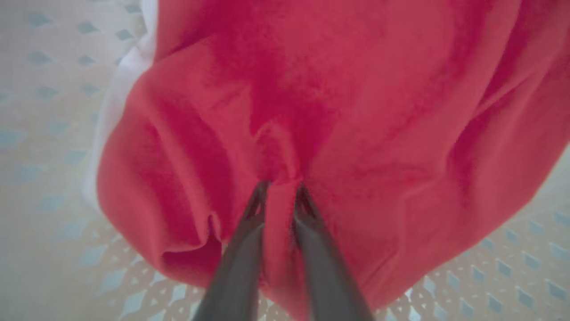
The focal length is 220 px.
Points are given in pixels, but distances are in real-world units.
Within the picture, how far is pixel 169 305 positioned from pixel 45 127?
113mm

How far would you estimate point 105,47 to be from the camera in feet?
0.383

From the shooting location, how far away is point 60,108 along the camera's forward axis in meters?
0.108

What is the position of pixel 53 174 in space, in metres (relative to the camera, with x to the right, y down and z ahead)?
(-0.114, 0.003, 0.100)

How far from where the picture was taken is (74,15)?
96 millimetres

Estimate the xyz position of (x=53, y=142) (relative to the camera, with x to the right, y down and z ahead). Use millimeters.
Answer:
(-118, -13, 103)

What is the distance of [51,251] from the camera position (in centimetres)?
8.7

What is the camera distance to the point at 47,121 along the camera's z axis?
10.2 cm

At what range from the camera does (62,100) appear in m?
0.108

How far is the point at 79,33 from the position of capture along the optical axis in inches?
4.07

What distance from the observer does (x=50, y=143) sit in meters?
0.102

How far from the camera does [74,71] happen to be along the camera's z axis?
0.111 metres

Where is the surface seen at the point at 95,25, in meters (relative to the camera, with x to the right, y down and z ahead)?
(-0.100, -0.075, 0.107)
